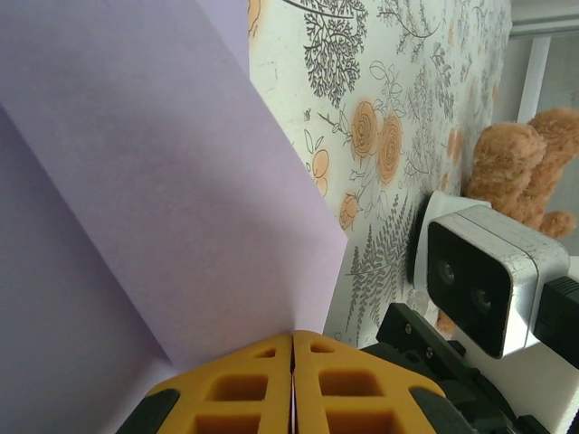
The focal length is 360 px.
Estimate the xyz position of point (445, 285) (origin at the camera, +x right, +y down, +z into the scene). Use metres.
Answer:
(0.064, 0.027, 0.141)

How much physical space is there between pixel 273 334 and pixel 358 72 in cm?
11.8

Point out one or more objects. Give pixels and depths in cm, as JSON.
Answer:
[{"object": "paper", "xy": [136, 182], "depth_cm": 6.7}]

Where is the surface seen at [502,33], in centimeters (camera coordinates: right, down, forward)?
(32.2, -27.3, 52.4)

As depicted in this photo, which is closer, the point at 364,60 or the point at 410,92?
the point at 364,60

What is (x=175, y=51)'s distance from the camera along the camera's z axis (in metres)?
0.065

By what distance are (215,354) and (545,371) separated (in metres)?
0.121

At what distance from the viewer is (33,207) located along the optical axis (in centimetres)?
6.2

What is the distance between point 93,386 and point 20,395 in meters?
0.014

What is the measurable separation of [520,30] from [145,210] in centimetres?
76.7

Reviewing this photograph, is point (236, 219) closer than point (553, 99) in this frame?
Yes

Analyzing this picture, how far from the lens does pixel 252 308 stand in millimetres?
87

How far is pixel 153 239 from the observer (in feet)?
0.235

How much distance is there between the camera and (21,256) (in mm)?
61

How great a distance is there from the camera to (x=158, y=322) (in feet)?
0.256

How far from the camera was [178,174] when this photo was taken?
0.070 metres

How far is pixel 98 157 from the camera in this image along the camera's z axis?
64mm

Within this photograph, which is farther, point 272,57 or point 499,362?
point 499,362
